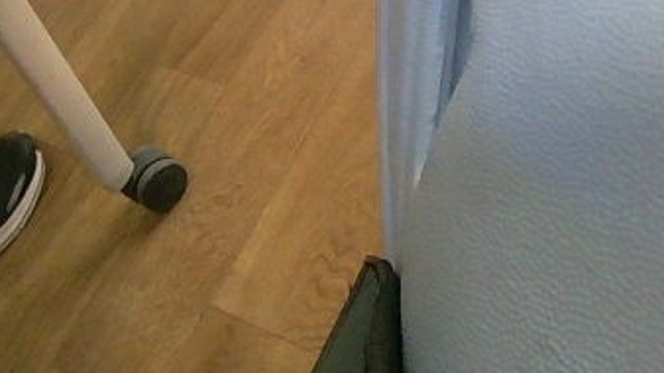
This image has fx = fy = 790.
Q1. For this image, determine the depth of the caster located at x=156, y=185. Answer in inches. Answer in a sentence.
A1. In camera coordinates, the caster located at x=156, y=185 has a depth of 26.9 in.

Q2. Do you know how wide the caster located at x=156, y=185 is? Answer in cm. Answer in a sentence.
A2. Side to side, the width of the caster located at x=156, y=185 is about 5.3 cm.

